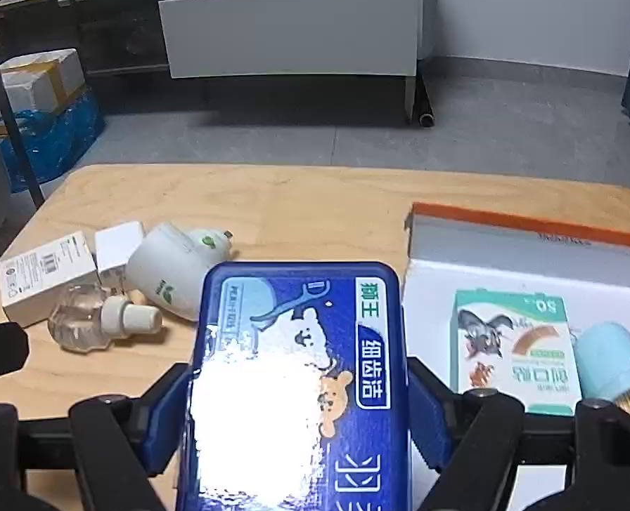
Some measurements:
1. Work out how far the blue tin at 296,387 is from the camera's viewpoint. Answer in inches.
4.7 inches
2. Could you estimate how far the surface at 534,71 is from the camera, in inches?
60.0 inches
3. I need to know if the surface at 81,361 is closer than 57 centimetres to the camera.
Yes
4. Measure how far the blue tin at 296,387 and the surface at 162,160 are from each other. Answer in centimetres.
121.2 centimetres
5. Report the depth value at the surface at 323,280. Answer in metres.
0.135 metres
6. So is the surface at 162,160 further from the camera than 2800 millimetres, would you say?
No
